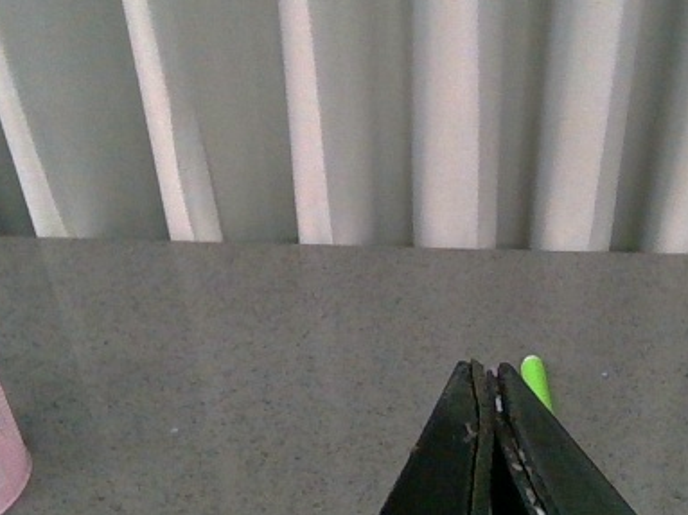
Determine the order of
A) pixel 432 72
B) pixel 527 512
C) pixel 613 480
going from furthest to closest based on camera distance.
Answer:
pixel 432 72 → pixel 613 480 → pixel 527 512

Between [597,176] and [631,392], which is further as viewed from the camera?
[597,176]

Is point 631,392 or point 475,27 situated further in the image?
point 475,27

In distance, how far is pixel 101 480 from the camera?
0.45 m

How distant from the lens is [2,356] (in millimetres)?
558

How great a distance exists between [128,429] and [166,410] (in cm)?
2.6

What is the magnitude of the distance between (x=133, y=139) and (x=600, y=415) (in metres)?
0.48

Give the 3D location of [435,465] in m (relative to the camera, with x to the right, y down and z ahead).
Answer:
(0.010, 0.022, 0.077)

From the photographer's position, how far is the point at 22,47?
1.957ft

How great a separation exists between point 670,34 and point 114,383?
509 millimetres

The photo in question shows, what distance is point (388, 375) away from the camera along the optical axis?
506mm

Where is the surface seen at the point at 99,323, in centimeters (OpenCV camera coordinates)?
(-19.2, 5.2, 58.7)

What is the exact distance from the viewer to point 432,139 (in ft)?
1.99

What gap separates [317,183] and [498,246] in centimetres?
18.3

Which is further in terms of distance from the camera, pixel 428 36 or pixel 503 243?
pixel 503 243

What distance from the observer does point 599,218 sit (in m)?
0.62

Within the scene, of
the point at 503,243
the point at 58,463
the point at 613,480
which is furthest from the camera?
the point at 503,243

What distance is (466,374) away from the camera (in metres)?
0.09

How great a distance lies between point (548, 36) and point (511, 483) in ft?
1.81

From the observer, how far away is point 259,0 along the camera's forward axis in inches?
23.16

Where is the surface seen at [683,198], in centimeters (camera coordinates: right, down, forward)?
(29.7, -5.2, 59.9)

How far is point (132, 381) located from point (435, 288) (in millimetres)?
248

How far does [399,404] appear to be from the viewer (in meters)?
0.48
